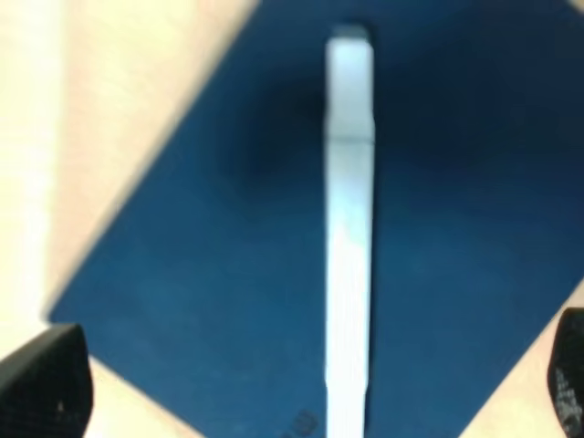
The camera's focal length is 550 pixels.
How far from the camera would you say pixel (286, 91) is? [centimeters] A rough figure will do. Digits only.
20

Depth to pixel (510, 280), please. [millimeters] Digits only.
206

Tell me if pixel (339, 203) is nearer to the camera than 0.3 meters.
Yes

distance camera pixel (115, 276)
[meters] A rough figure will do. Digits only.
0.21

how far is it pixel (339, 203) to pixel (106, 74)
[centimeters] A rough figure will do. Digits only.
10

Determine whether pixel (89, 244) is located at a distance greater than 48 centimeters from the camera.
No

